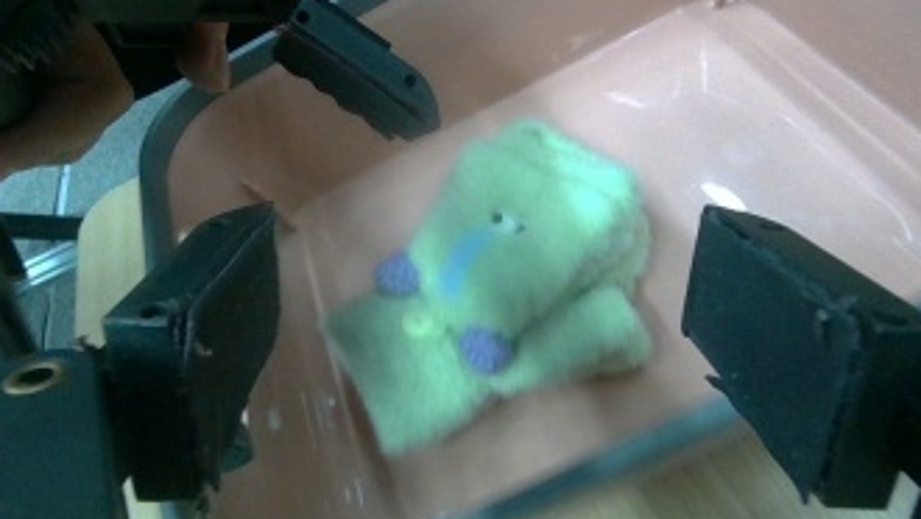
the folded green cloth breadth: 8.0 cm.
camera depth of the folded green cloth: 19.5 cm.
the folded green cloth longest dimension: 11.6 cm.
